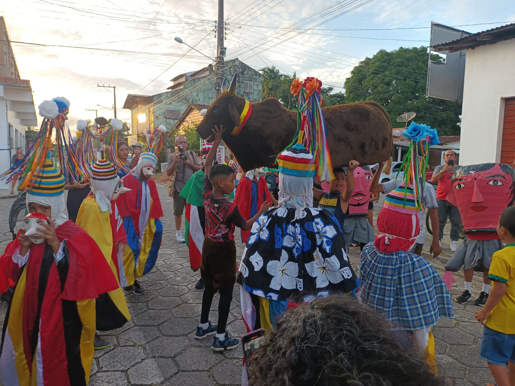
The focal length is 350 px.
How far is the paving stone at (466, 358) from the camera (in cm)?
310.2
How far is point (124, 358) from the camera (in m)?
2.996
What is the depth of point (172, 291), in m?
4.438
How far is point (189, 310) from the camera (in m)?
3.891
